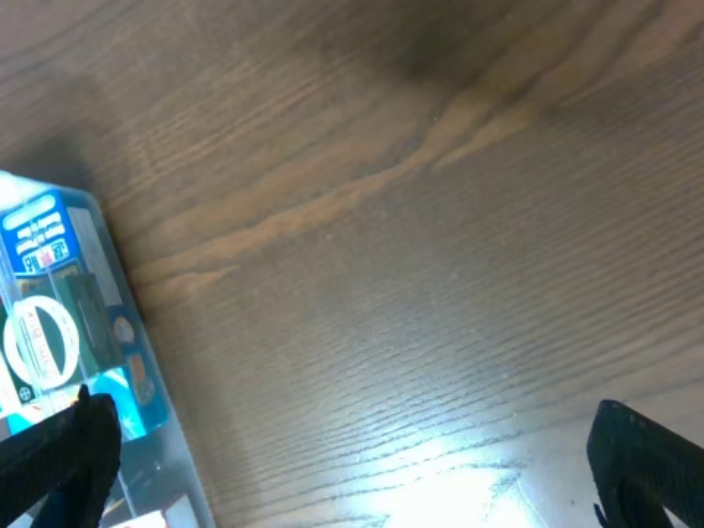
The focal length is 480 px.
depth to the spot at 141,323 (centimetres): 33
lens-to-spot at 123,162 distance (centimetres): 33
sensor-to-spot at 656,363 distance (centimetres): 26
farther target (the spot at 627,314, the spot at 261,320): spot at 261,320
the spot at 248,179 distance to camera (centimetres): 31
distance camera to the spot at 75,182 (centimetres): 34
